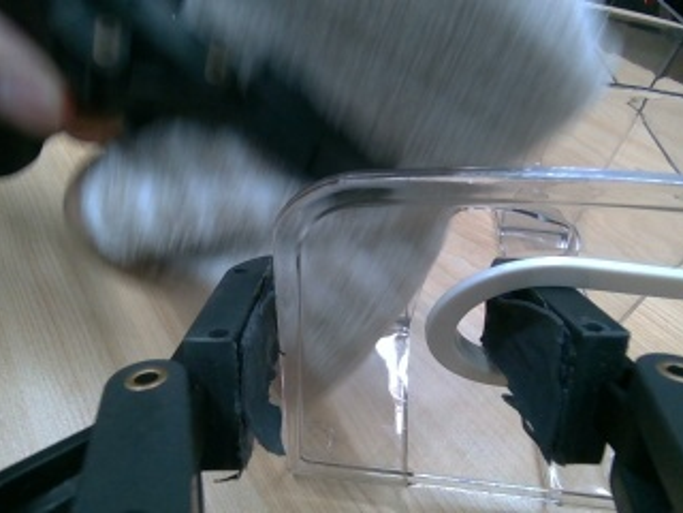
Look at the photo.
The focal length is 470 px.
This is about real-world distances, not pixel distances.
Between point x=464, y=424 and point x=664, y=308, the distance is 14.3 cm.
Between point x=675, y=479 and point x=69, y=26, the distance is 13.4 cm.
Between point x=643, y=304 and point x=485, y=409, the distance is 12.2 cm.
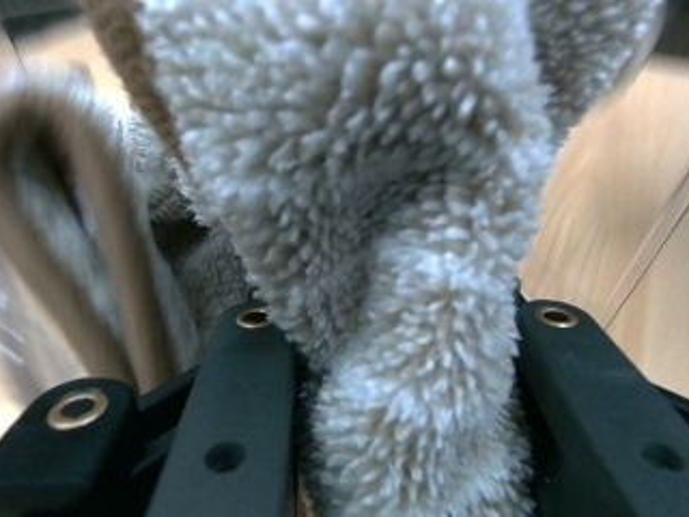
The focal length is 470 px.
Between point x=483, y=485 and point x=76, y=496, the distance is 5.0 cm.
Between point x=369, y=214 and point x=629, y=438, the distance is 4.1 cm.
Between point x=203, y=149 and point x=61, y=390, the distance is 3.9 cm.
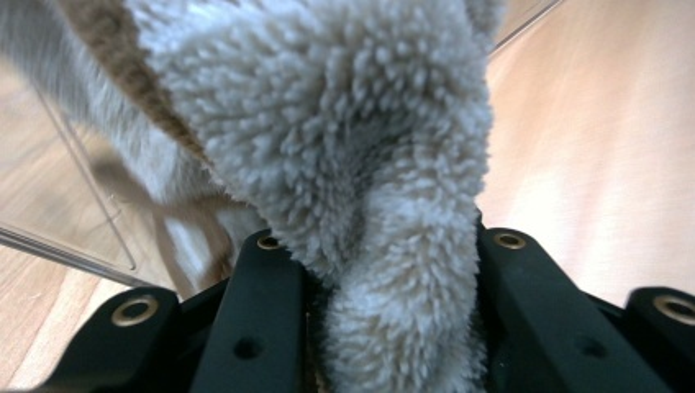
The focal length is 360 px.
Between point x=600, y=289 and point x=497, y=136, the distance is 6.6 cm.
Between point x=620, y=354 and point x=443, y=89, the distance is 4.5 cm.
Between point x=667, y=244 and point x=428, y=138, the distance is 11.8 cm.
